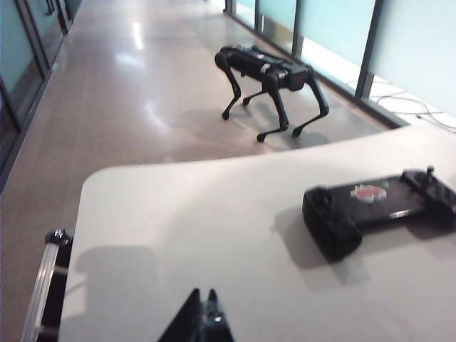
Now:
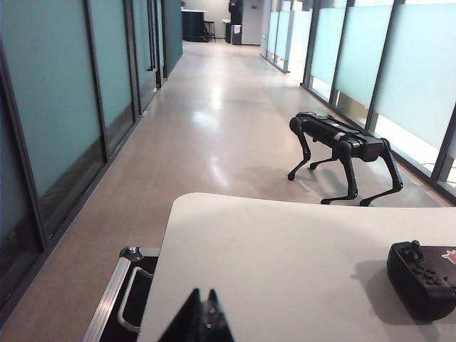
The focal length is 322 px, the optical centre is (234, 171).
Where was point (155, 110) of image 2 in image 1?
[66, 61]
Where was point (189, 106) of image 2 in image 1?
[106, 51]
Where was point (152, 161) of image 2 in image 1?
[73, 121]
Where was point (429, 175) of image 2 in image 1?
[353, 93]
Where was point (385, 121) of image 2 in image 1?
[310, 43]
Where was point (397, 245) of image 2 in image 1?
[309, 193]
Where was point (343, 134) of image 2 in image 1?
[269, 65]
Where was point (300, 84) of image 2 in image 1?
[223, 11]
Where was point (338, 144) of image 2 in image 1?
[265, 77]
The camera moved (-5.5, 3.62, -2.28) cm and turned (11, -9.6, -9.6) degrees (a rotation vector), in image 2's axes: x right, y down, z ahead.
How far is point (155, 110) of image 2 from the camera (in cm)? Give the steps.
In image 1: (66, 61)
Lens distortion: small
Without the rotation = (66, 61) rotated by (-11, 9.6, 9.6) degrees = (149, 112)
Shift in x = 149 − 155 = -6 px, too small to triangulate
Depth by eye ≈ 360.4 cm
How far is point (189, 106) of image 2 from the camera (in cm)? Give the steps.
In image 1: (106, 51)
Lens distortion: small
Without the rotation = (106, 51) rotated by (-11, 9.6, 9.6) degrees = (184, 108)
Shift in x = 184 − 189 = -5 px, too small to triangulate
Depth by eye ≈ 381.9 cm
